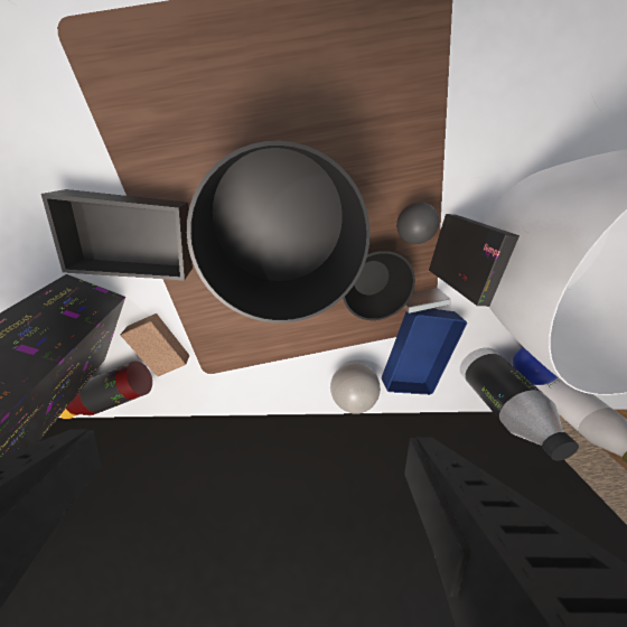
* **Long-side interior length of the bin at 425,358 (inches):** 4.8
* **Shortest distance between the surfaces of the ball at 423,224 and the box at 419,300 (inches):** 2.8
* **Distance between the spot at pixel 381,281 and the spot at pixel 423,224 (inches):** 3.5
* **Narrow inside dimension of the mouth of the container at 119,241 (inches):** 2.5
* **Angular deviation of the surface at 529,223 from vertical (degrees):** 8
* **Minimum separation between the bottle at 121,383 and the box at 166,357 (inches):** 0.6
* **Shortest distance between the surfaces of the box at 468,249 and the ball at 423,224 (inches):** 0.8
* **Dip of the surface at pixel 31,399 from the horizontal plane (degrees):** 90
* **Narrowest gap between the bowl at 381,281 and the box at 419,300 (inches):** 0.2
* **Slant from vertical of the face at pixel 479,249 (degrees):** 0
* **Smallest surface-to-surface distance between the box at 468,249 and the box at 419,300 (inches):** 0.9
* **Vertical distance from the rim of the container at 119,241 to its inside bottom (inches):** 1.3
